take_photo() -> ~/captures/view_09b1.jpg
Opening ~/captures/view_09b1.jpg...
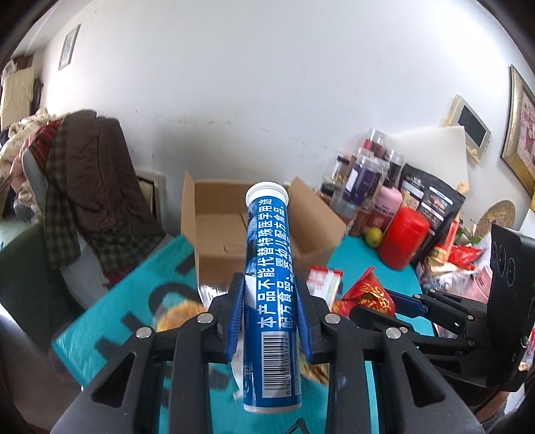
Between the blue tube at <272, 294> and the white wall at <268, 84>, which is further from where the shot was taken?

The white wall is more distant.

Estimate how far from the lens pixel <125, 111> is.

The camera is 71 cm from pixel <125, 111>.

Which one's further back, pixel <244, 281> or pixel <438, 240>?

My answer is pixel <438, 240>.

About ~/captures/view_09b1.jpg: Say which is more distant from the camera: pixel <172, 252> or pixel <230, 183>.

Pixel <230, 183> is deeper.

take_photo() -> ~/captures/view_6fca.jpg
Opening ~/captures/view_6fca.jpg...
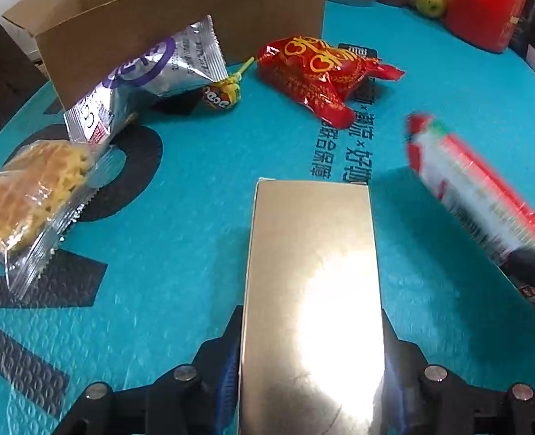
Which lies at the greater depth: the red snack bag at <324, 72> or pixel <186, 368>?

Farther: the red snack bag at <324, 72>

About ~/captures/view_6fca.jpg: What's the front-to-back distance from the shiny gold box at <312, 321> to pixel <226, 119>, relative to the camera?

Pixel <226, 119> sits 11 cm further back.

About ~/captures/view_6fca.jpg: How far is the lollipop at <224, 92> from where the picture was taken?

Its depth is about 18 cm.

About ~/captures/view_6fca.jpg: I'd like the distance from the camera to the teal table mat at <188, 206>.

Maybe 16 cm.

